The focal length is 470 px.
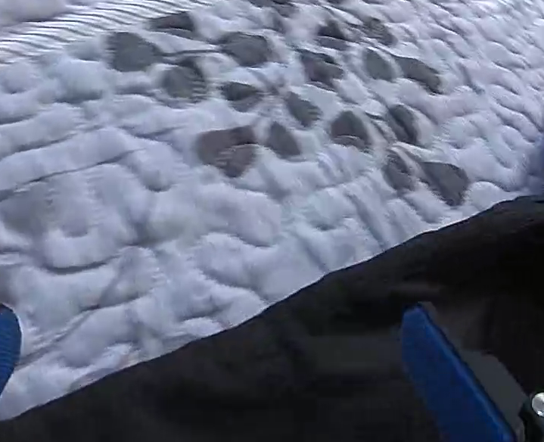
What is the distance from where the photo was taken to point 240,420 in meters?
0.132

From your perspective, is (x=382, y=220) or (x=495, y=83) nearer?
(x=382, y=220)

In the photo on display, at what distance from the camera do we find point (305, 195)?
16.4cm

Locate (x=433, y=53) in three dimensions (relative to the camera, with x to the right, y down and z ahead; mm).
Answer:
(83, -82, 216)

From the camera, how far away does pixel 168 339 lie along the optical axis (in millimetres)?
132

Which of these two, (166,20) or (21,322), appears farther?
(166,20)

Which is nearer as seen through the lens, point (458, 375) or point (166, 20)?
point (458, 375)

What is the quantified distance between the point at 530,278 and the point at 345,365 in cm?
9.7

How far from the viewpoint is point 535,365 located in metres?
0.172

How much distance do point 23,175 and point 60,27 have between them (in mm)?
61

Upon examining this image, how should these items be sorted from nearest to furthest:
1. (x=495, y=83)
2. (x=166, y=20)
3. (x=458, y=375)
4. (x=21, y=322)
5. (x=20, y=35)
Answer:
(x=458, y=375), (x=21, y=322), (x=20, y=35), (x=166, y=20), (x=495, y=83)

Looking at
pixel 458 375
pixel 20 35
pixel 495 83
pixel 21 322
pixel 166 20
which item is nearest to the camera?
pixel 458 375

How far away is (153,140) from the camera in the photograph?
149 millimetres

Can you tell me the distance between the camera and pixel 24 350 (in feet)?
0.376

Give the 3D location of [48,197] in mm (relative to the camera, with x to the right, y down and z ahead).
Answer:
(-67, -7, 130)

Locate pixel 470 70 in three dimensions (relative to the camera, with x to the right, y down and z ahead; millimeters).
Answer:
(107, -76, 222)

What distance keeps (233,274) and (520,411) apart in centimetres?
9.5

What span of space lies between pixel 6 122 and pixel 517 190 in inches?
8.71

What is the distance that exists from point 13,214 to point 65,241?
18 mm

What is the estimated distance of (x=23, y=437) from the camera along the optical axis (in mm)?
109

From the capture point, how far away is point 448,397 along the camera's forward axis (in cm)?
9.0

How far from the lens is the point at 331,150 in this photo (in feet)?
0.572

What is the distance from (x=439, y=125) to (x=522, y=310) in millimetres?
90
